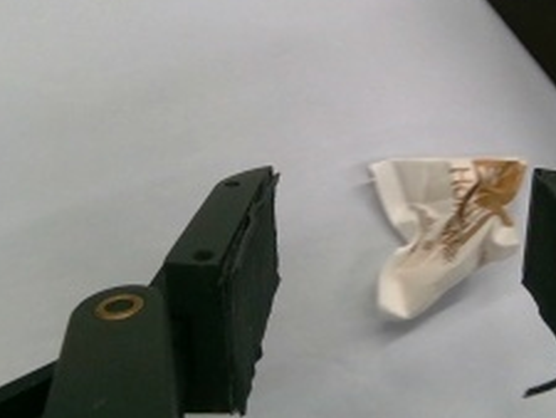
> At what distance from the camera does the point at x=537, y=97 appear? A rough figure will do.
approx. 177 mm
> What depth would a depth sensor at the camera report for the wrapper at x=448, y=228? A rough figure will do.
approx. 142 mm
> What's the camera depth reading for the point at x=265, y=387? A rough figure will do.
approx. 139 mm
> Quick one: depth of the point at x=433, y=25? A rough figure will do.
approx. 188 mm
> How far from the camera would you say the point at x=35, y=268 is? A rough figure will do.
approx. 150 mm
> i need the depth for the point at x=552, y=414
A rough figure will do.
approx. 137 mm
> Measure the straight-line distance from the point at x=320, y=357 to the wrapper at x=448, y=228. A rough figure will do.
approx. 48 mm
